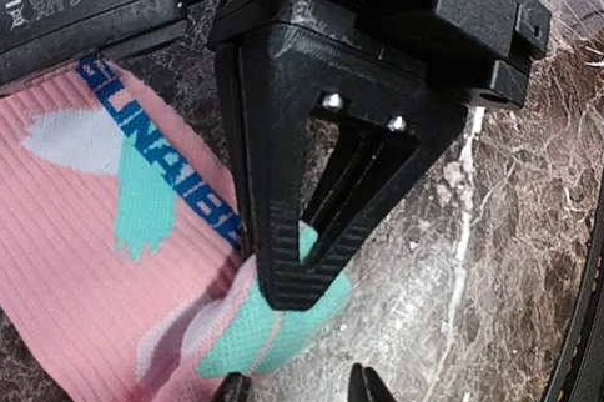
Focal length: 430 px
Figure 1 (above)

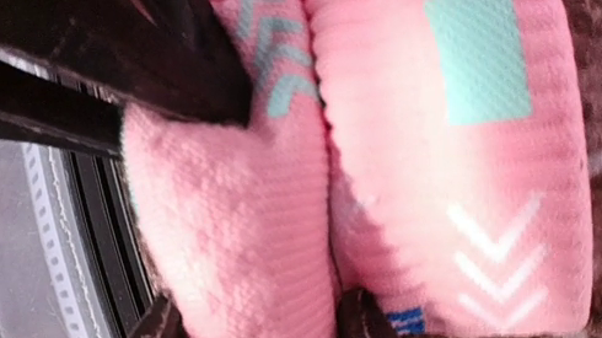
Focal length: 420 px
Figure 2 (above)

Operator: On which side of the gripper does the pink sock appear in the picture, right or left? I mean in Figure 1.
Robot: left
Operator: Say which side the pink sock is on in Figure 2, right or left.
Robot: right
